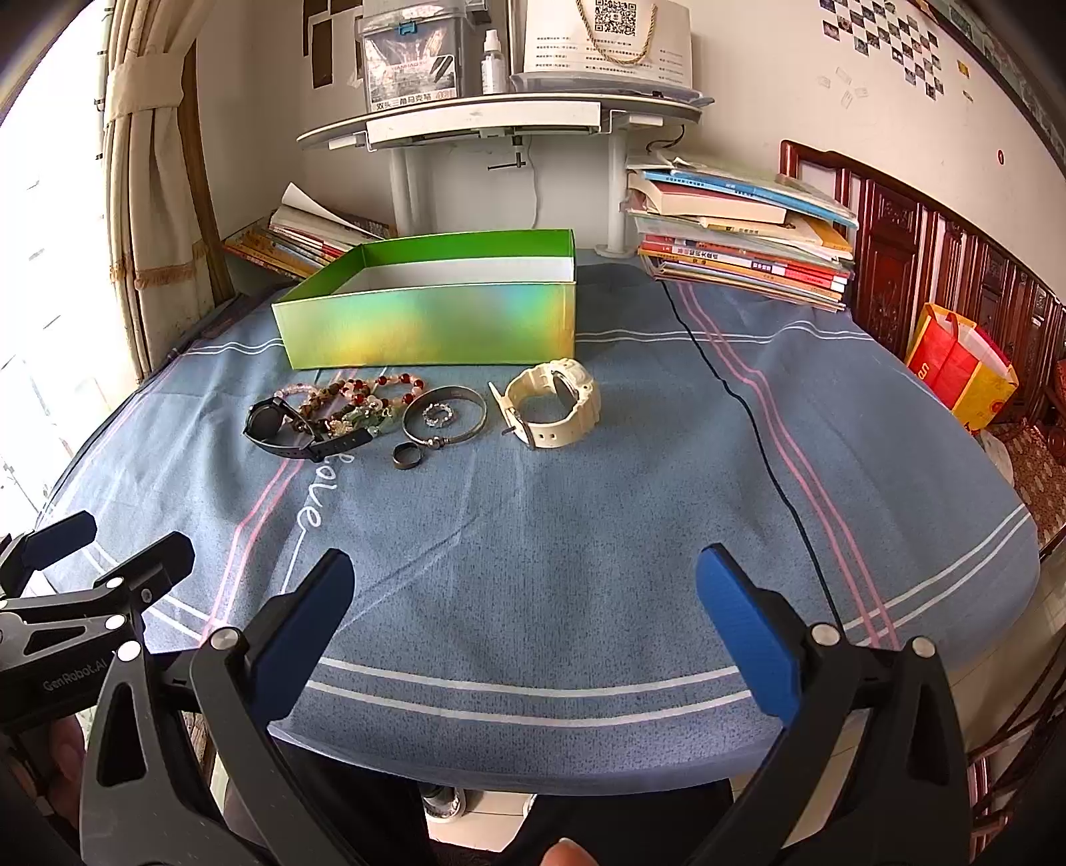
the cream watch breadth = 6.2 cm
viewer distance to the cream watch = 26.3 cm
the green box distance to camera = 29.8 cm
